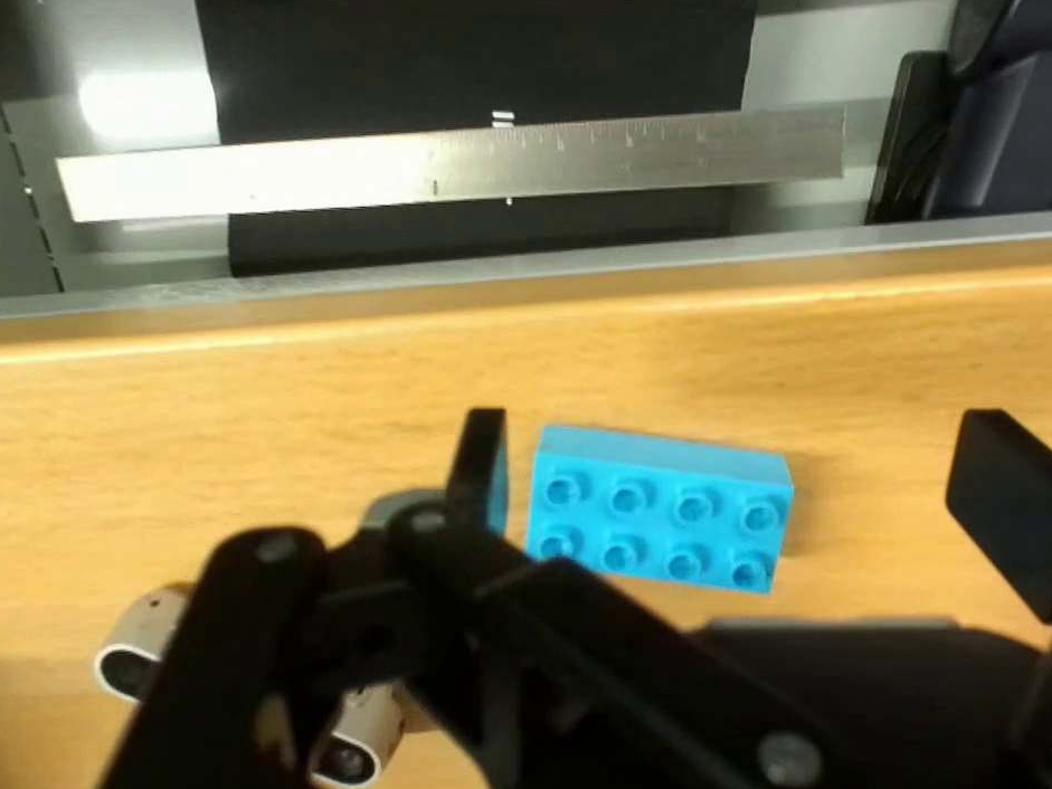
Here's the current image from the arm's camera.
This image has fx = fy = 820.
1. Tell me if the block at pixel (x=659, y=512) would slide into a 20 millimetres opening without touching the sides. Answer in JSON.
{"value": false}
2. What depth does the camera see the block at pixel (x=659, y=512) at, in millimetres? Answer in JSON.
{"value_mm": 207}
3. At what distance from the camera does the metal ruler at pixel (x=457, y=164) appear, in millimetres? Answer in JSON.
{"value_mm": 307}
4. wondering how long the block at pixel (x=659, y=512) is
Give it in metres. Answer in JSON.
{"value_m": 0.065}
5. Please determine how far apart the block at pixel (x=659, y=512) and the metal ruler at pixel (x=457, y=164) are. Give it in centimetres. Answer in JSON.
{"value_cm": 16.7}
